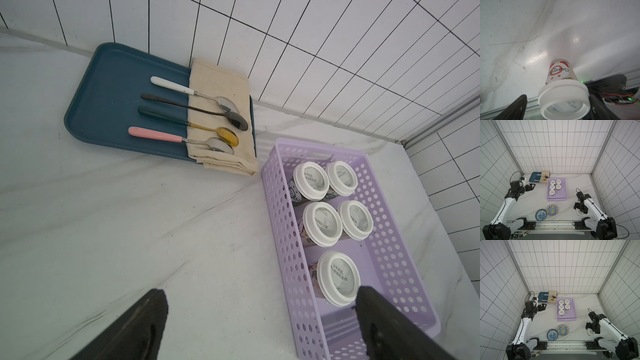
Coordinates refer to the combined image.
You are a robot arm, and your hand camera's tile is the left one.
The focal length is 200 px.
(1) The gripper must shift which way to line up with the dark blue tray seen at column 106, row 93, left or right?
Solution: left
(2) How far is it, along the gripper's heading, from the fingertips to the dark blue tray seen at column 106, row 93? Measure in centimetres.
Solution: 31.5 centimetres
